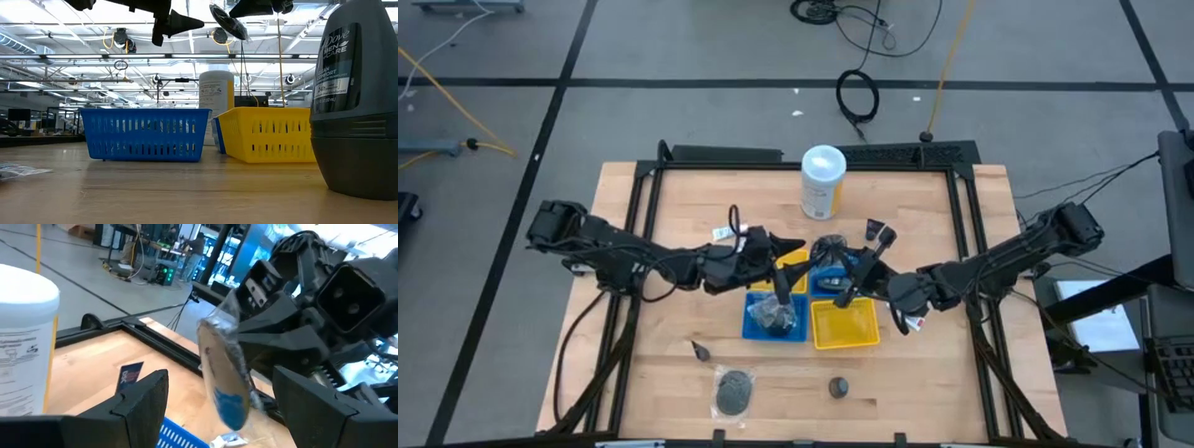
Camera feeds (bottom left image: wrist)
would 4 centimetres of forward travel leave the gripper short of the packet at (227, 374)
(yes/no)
no
